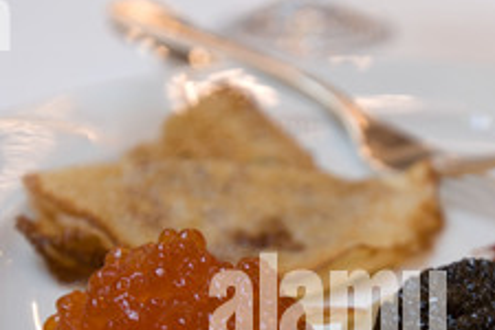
The fork handle is at a depth of 0.539 m.
Measured from the camera, the silver fork is 0.521 m away.
From the camera's viewpoint, the farther of the surface at 408,18 and the surface at 122,100 is the surface at 408,18.
The distance from the fork handle at 214,45 to the surface at 122,100 is 0.047 m.
The photo places the surface at 445,148 at a depth of 0.509 m.
From the viewpoint of this photo, the surface at 60,227 is 0.440 m away.
